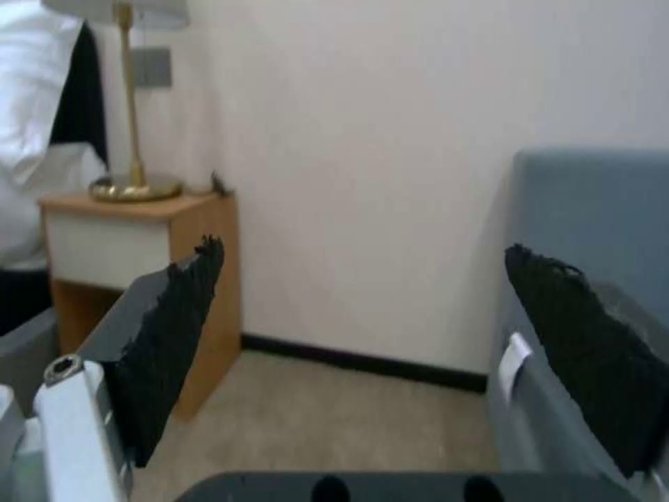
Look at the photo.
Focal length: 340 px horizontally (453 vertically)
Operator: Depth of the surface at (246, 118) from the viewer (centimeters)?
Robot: 107.0 centimeters
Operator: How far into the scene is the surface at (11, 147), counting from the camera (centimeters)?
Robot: 88.7 centimeters
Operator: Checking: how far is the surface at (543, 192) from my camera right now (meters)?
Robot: 0.787 meters
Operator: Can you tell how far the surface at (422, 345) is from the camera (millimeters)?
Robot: 1074 millimeters
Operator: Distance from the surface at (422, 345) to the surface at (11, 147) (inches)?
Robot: 48.4 inches
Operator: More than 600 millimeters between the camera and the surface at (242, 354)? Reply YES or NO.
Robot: YES
